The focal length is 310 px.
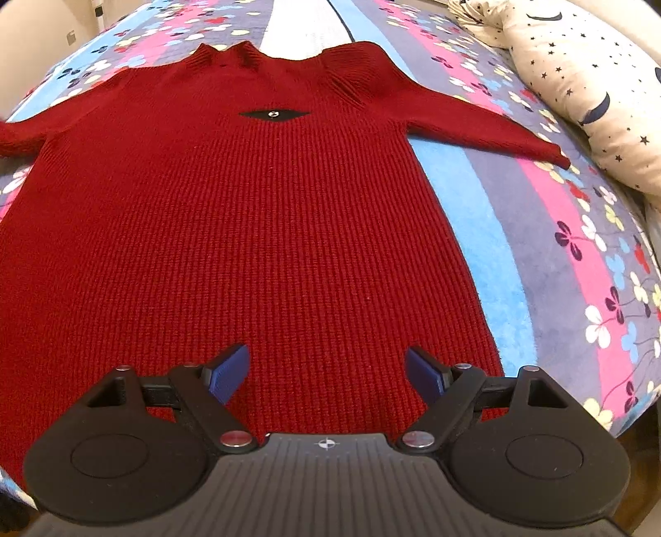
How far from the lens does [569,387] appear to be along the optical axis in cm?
24.0

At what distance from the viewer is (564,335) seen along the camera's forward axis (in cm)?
26.7

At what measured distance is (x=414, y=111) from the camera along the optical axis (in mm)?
381

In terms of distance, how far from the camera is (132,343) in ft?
0.625

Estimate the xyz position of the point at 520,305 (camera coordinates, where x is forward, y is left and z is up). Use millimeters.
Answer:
(272, -197, -30)

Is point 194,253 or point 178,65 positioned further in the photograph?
point 178,65

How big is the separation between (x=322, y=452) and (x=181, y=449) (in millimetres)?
29

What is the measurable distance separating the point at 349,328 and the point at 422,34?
3.414 ft

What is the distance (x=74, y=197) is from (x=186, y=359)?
0.224 meters

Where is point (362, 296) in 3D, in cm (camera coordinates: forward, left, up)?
(23.7, -2.7, -1.5)

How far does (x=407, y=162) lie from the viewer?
0.317m

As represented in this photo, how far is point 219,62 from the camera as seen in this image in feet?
1.293

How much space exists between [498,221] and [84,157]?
1.639 ft

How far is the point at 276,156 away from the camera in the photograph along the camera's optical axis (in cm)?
29.7

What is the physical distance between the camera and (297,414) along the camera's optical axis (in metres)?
0.189

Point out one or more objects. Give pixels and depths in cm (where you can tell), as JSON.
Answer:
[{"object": "sweater", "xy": [248, 231], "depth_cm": 25.0}, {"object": "star-printed pillow", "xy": [586, 95]}]
